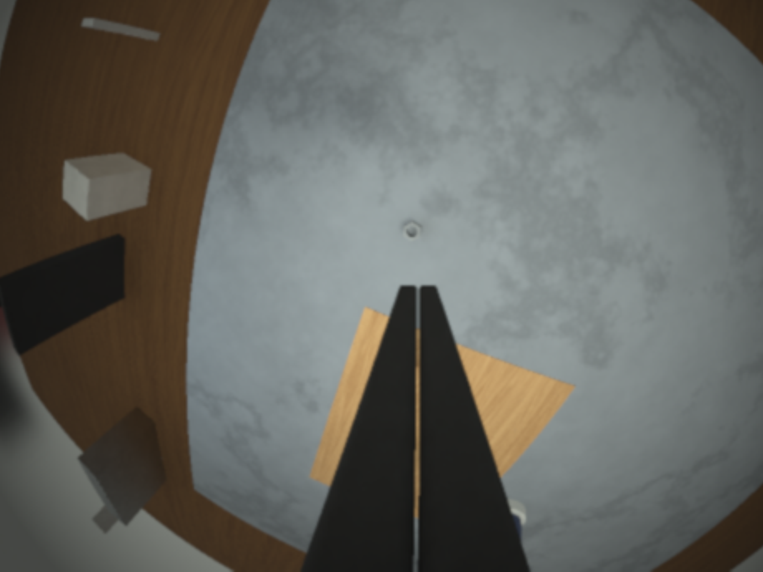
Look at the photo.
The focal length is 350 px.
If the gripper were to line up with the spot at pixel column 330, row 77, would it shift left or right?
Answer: Left, as far as I can tell.
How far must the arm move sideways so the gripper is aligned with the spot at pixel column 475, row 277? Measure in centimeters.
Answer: Approximately 5.7 centimeters to the right.
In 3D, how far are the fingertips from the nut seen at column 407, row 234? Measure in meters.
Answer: Estimated at 0.208 meters.
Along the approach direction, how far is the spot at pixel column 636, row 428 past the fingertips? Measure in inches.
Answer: About 4.0 inches, forward only.
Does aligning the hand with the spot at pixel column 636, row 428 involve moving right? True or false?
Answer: true
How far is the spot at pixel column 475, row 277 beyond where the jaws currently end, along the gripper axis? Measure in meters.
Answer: About 0.183 meters.
